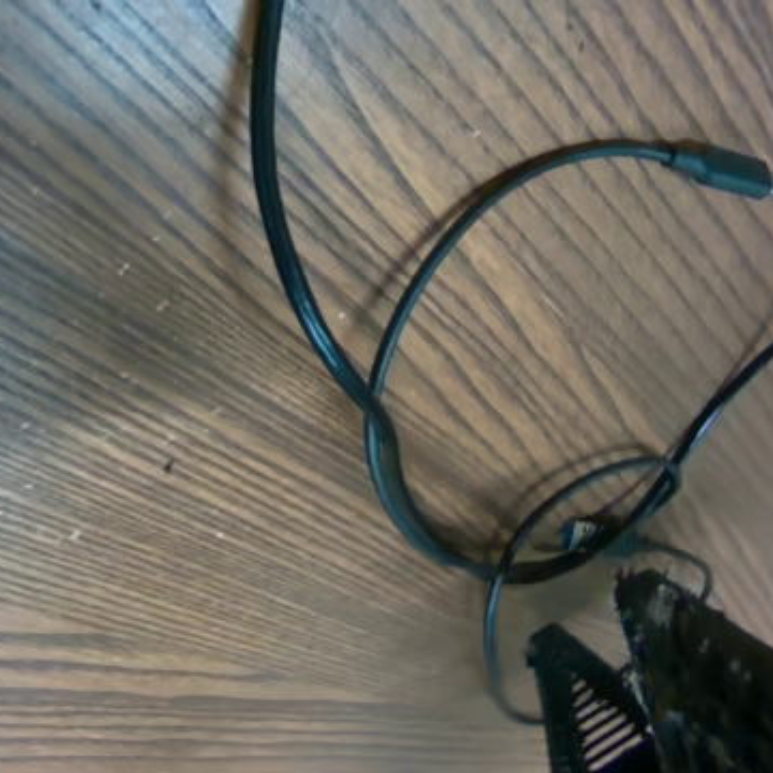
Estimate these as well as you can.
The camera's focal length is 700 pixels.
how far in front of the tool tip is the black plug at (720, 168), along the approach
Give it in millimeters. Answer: 142
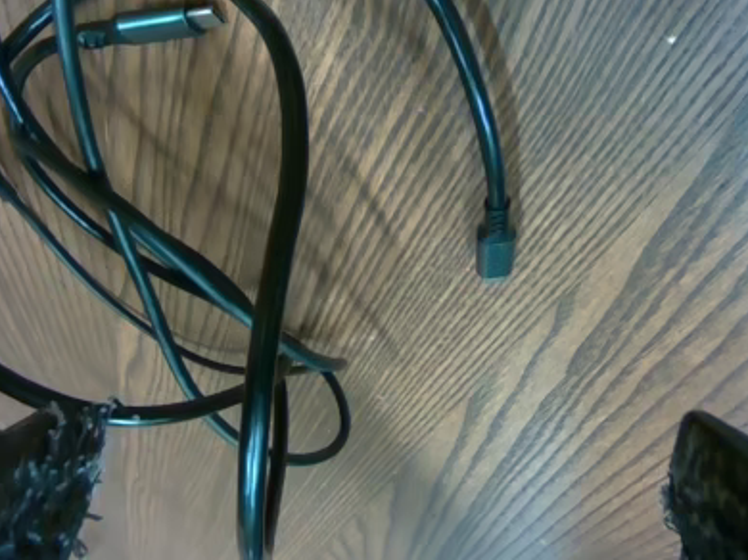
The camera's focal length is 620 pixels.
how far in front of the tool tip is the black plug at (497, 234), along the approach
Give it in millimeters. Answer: 83
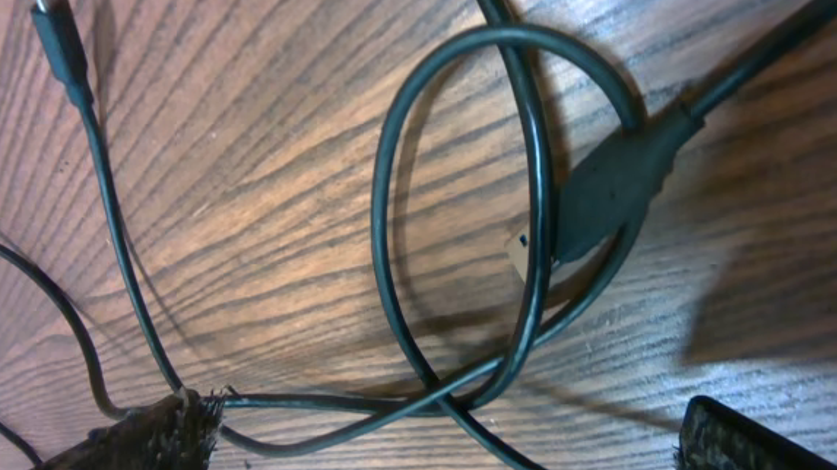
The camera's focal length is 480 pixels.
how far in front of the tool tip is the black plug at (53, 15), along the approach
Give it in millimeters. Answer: 78
